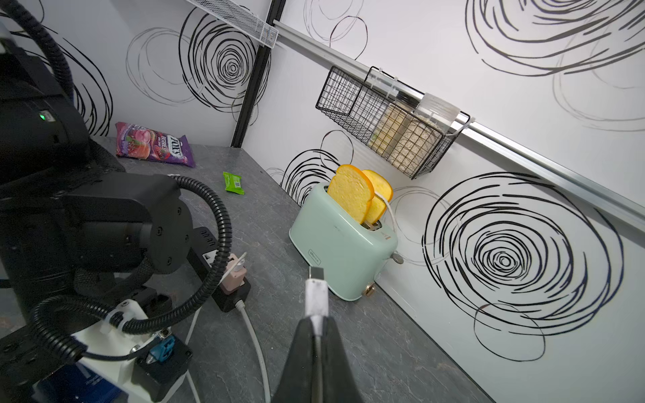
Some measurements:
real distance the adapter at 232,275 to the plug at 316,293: 27.8cm
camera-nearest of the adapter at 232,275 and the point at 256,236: The adapter at 232,275
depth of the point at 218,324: 34.9cm
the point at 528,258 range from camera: 45.8cm
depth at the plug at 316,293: 10.0cm
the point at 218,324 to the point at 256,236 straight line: 21.7cm
